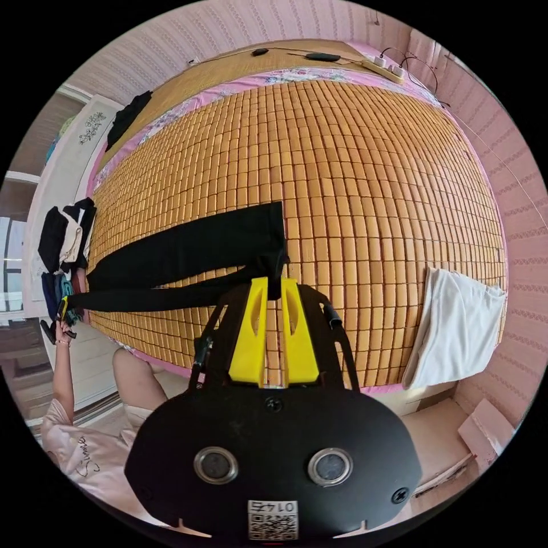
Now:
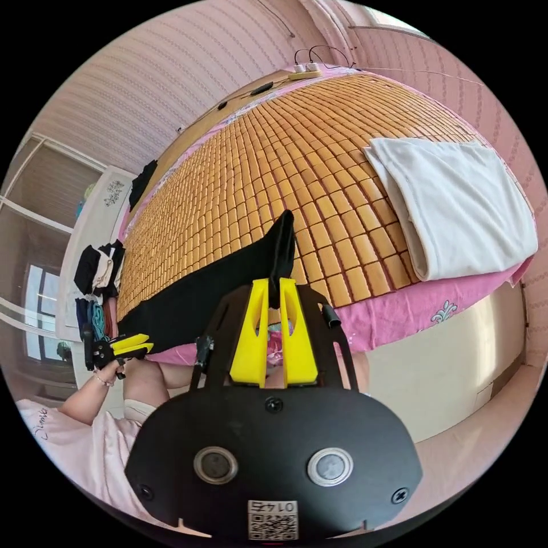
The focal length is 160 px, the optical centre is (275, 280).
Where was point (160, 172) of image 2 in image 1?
[154, 112]
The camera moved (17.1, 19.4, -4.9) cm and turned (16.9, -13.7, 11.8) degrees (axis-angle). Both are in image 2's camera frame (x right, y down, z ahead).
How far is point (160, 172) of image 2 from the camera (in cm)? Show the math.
In image 1: (154, 112)
Lens distortion: too large to triangulate
Depth ~ 87.3 cm
